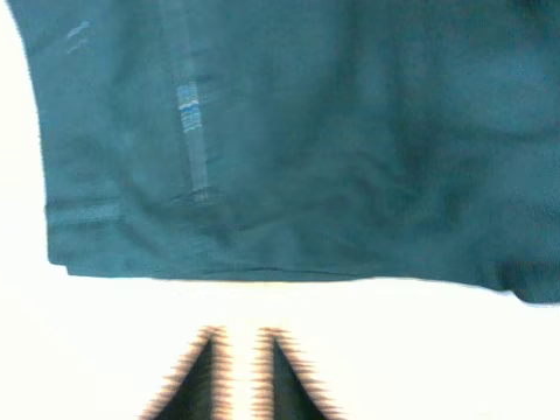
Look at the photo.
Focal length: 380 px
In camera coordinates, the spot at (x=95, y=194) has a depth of 241 mm.
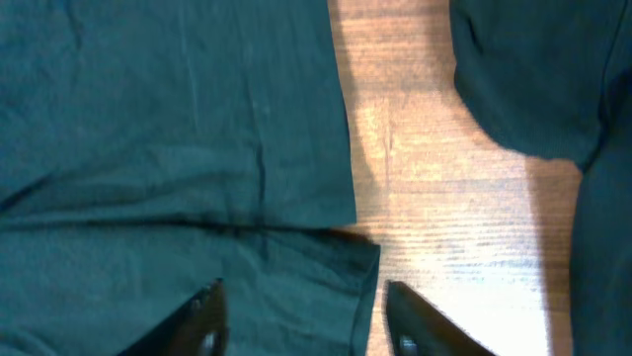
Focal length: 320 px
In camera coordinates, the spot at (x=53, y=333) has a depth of 223 mm.
